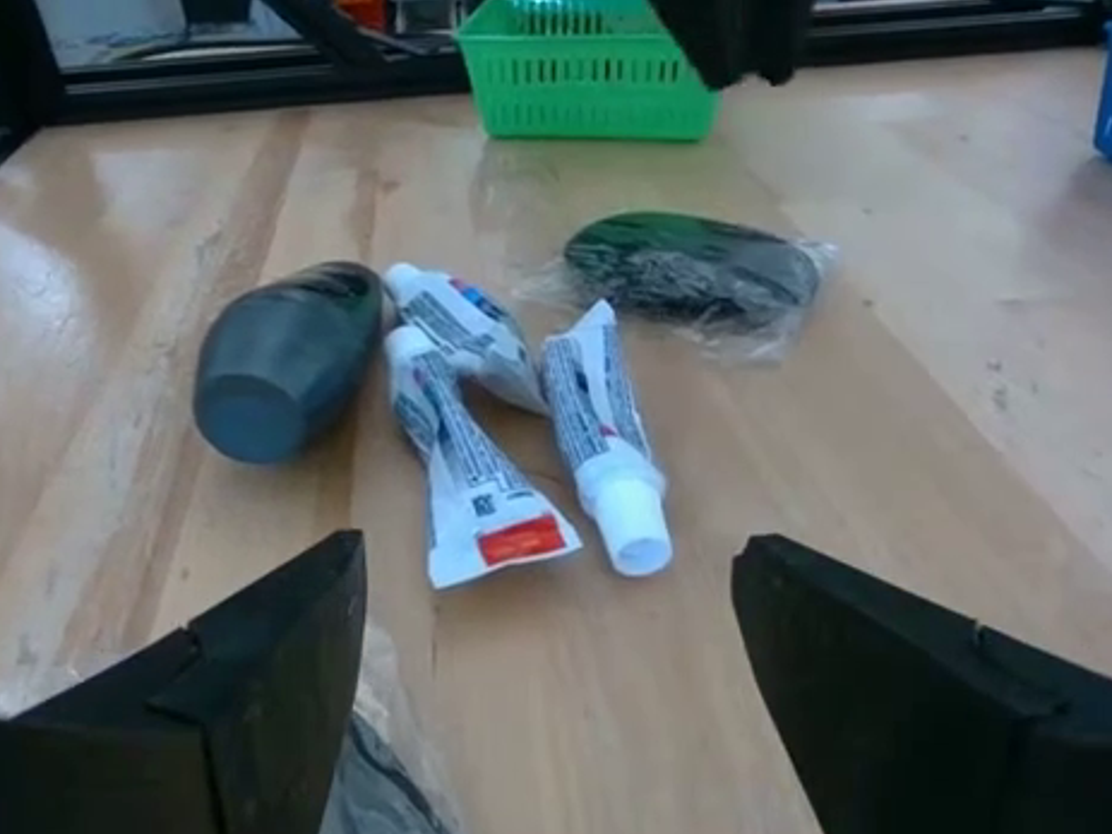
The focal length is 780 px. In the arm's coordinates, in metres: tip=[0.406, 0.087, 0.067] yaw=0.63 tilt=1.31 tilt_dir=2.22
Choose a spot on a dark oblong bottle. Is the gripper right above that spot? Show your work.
Dark oblong bottle: at (284, 359)
Going straight down, the gripper lands at: (554, 816)
Gap right in the picture ≈ -0.062 m
Gap up in the picture ≈ 0.105 m
Picture right, in the arm's axes = (cos(yaw), sin(yaw)) = (cos(0.63), sin(0.63)) = (0.808, 0.589)
Picture up, in the arm's axes = (-sin(yaw), cos(yaw)) = (-0.589, 0.808)
Move = gap right × picture right + gap up × picture up = -0.062 × (0.808, 0.589) + 0.105 × (-0.589, 0.808) = (-0.112, 0.048) m
Goal = tip + move = (0.406, 0.087) + (-0.112, 0.048) = (0.294, 0.135) m
Distance to move = √((-0.112)² + 0.048²) = 0.122 m
Lined up (within 0.02 m)? 0.122 ≥ 0.02, so no
